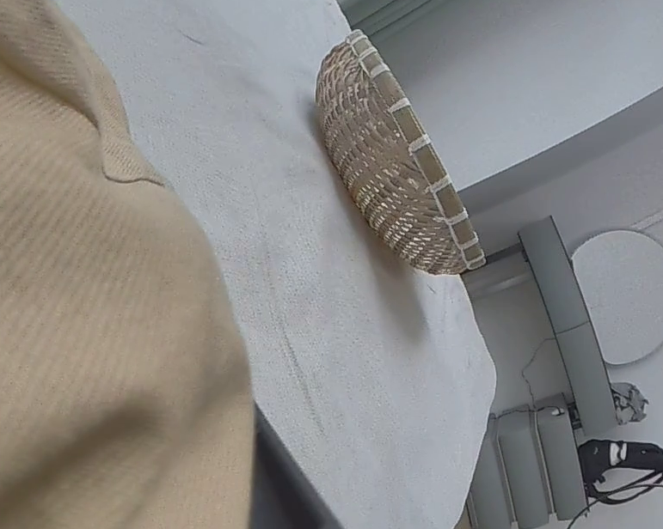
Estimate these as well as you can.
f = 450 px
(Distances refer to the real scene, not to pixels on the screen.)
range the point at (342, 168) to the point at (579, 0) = 1.87 meters
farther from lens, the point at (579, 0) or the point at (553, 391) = the point at (553, 391)
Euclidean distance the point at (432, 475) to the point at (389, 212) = 0.25 meters
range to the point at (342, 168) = 0.40 meters
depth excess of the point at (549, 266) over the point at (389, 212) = 1.71 meters
